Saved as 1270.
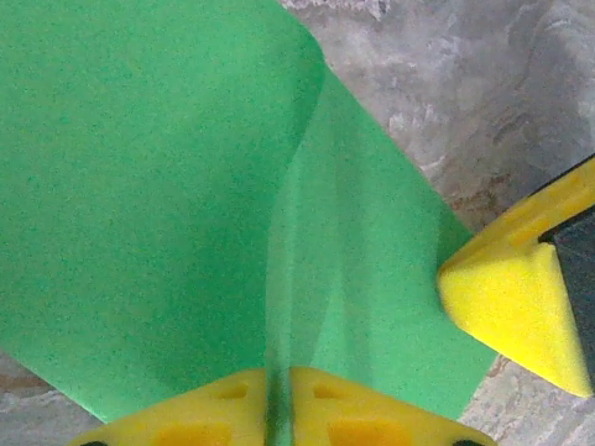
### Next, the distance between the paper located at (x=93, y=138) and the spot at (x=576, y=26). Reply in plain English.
Looks like 15.6 centimeters.

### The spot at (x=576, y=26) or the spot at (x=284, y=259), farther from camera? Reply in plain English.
It's the spot at (x=576, y=26).

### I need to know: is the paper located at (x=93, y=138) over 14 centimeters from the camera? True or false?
false

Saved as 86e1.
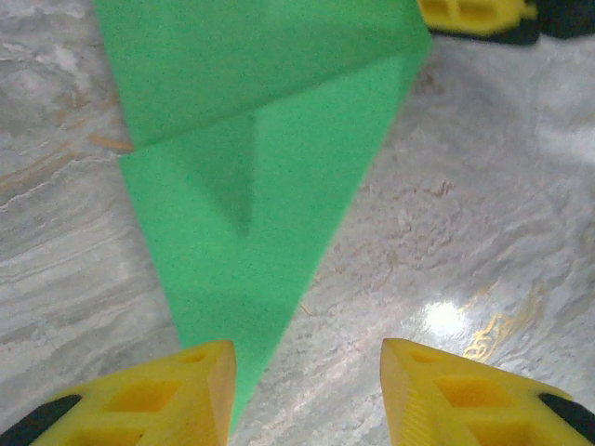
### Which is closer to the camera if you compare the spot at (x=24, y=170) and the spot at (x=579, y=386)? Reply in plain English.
The spot at (x=24, y=170) is closer.

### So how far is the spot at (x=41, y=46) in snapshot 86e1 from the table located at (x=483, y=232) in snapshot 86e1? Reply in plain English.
Estimated: 18.1 centimeters.

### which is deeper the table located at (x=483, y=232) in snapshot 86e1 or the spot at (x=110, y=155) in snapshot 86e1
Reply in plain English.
Looks like the table located at (x=483, y=232) in snapshot 86e1.

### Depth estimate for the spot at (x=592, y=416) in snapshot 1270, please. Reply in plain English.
Close to 16.8 centimeters.

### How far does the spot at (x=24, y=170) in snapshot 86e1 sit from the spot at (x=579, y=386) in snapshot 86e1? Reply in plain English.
They're about 24.2 centimeters apart.

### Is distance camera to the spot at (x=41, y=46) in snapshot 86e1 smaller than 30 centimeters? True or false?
true

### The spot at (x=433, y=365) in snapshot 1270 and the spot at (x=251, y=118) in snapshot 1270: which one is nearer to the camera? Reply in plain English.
The spot at (x=251, y=118) in snapshot 1270, it seems.

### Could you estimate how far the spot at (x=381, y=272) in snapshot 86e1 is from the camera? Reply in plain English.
I'd estimate 14.5 centimeters.

